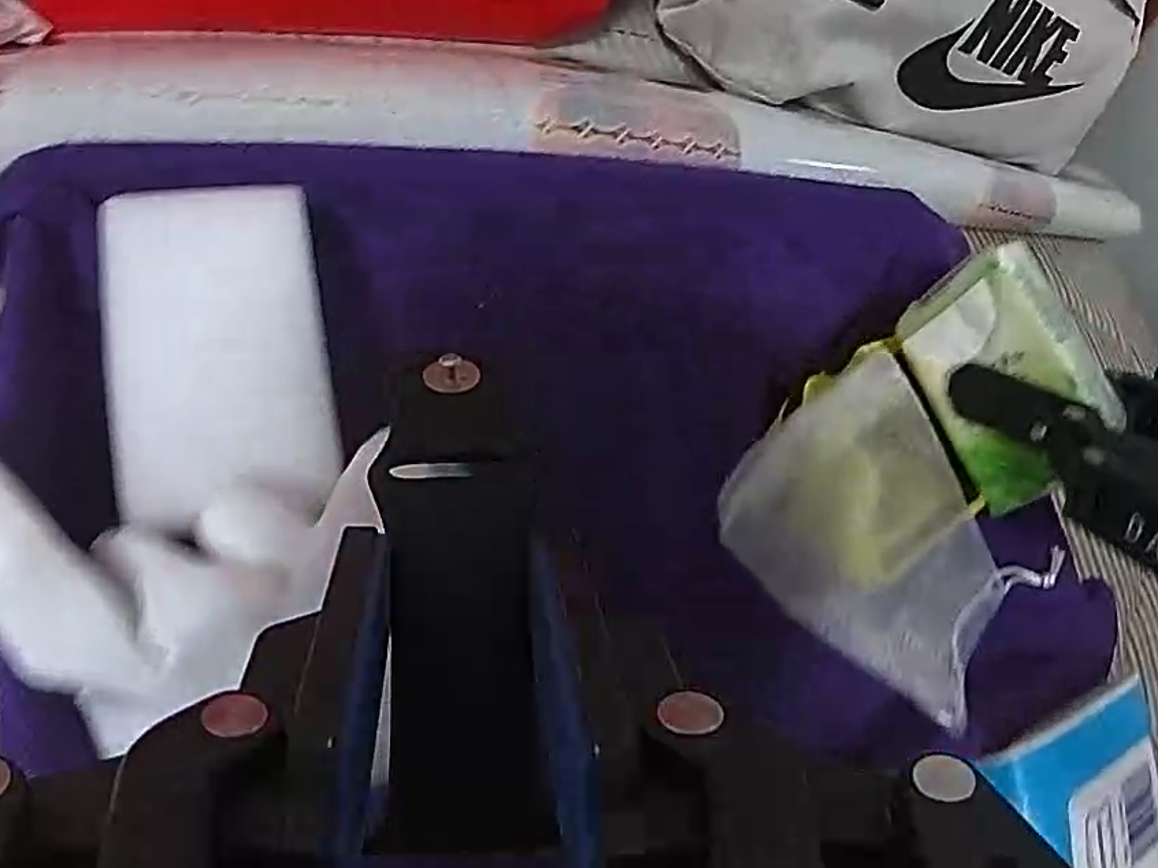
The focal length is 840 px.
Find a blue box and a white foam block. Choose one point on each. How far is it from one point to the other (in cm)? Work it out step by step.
Blue box: at (1099, 815), depth ≈ 16.3 cm
White foam block: at (210, 333), depth ≈ 18.2 cm
Gap in the image plane ≈ 28.3 cm
Depth gap = 18.2 − 16.3 = 1.9 cm
Distance = √(gap in the image plane² + depth gap²) = √(28.3² + 1.9²) = 28.4 cm
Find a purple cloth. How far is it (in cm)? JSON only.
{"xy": [607, 266], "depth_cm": 27.3}
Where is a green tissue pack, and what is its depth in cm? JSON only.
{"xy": [1002, 333], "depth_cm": 22.1}
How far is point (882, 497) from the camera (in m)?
0.230
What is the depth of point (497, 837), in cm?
10.8
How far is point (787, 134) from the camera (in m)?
0.302
